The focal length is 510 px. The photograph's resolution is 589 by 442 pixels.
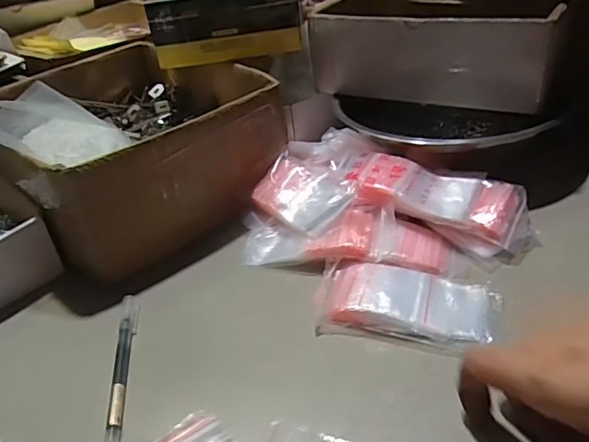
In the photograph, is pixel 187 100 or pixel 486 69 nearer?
pixel 486 69

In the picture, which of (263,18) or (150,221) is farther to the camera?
(263,18)

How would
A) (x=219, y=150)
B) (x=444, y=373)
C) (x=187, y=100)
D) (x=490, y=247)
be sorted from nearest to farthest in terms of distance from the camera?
(x=444, y=373) < (x=490, y=247) < (x=219, y=150) < (x=187, y=100)

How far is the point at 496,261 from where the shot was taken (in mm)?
436

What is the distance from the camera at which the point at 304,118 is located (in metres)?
0.632

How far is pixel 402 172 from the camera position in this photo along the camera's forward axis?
48.0 centimetres

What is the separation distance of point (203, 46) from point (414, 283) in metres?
0.374

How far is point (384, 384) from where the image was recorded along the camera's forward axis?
346 mm

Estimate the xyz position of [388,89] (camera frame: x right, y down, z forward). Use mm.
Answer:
(105, -148, 584)

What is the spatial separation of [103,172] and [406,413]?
296 millimetres

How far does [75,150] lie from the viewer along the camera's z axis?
0.463 metres

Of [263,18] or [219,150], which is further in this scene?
[263,18]

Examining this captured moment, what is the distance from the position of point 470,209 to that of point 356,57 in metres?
0.225

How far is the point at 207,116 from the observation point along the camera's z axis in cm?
46.0

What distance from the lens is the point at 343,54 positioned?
584mm

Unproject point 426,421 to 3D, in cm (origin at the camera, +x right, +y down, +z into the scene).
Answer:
(8.1, 12.3, 32.0)

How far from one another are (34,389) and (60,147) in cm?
22.5

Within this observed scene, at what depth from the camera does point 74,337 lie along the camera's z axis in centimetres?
41.5

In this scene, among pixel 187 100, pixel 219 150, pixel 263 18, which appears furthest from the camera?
pixel 187 100

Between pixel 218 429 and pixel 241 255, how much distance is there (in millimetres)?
183

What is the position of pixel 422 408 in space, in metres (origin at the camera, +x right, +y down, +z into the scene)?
(0.080, 0.118, 0.328)

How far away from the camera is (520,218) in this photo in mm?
456

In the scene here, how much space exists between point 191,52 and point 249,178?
18.8 cm
